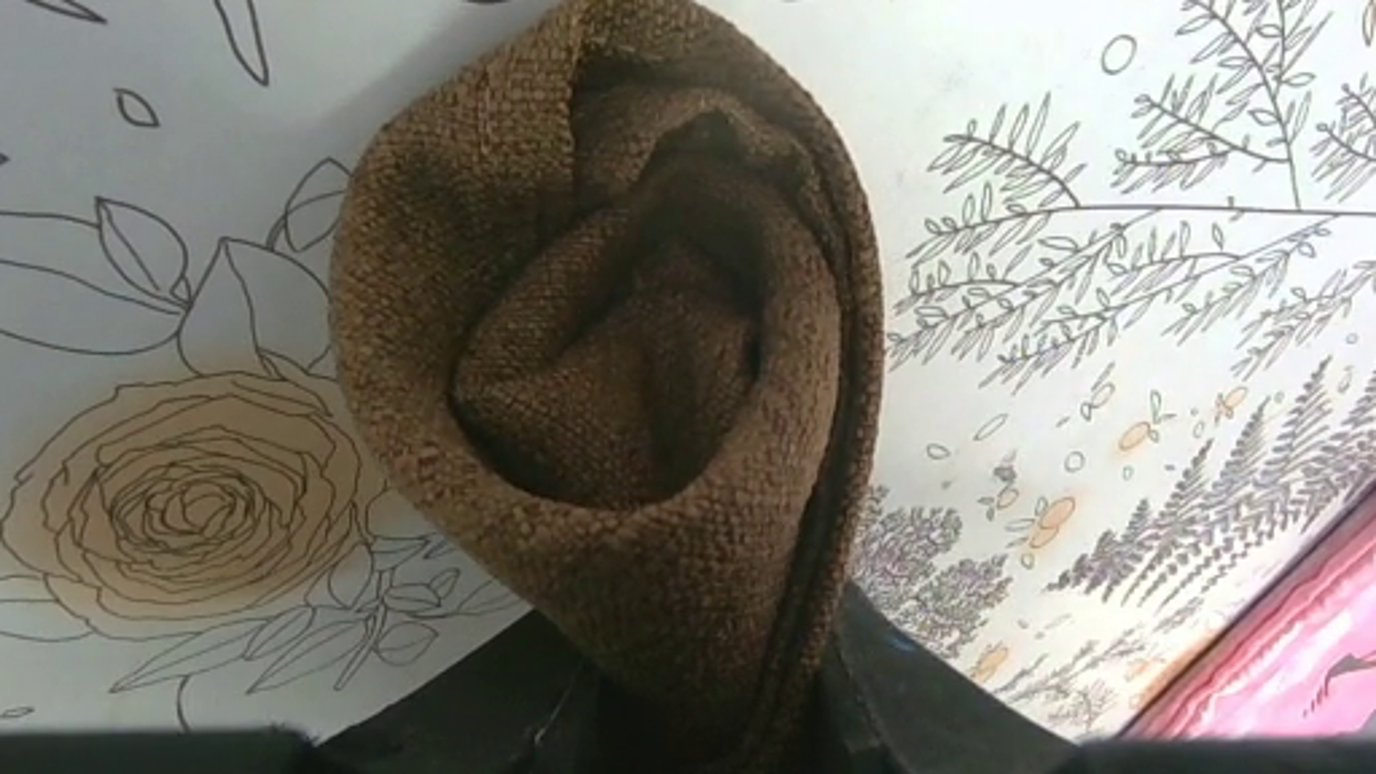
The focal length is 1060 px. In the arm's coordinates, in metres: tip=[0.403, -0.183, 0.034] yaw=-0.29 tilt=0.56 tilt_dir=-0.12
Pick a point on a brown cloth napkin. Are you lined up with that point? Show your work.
Brown cloth napkin: at (614, 313)
Spot straight below the gripper: (665, 484)
Offset right in the image ≈ -0.013 m
Offset up in the image ≈ 0.051 m
Image right, in the arm's axes = (cos(yaw), sin(yaw)) = (cos(-0.29), sin(-0.29)) = (0.958, -0.286)
Image up, in the arm's axes = (-sin(yaw), cos(yaw)) = (0.286, 0.958)
Move = offset right · image right + offset up · image up = -0.013 · (0.958, -0.286) + 0.051 · (0.286, 0.958) = (0.002, 0.053) m
Target = tip + move = (0.403, -0.183) + (0.002, 0.053) = (0.405, -0.130) m
Distance to move = √(0.002² + 0.053²) = 0.053 m
Lined up (within 0.02 m)? 0.053 ≥ 0.02, so no
